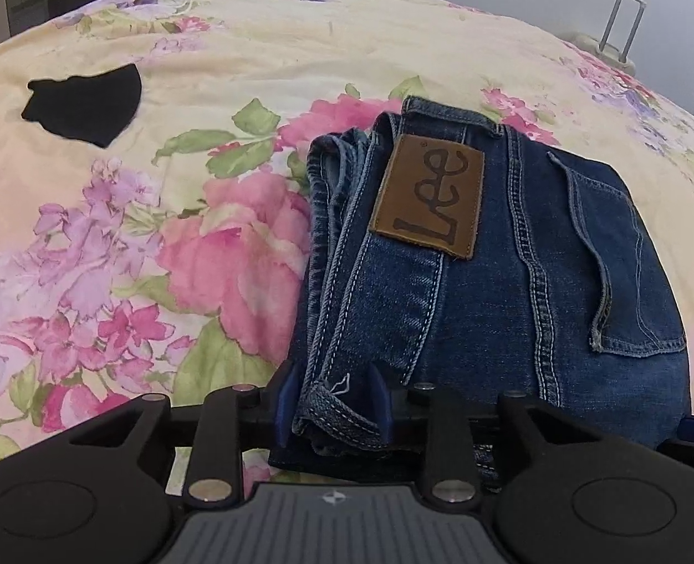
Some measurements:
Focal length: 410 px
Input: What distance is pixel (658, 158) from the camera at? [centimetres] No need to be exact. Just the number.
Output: 45
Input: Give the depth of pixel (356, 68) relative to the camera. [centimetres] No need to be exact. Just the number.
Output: 37
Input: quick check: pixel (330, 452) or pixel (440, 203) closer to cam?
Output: pixel (330, 452)
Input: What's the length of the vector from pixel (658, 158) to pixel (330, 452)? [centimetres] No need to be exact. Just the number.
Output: 61
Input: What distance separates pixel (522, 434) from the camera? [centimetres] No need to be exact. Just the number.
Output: 8
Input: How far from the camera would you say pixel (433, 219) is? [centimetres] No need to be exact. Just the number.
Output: 20
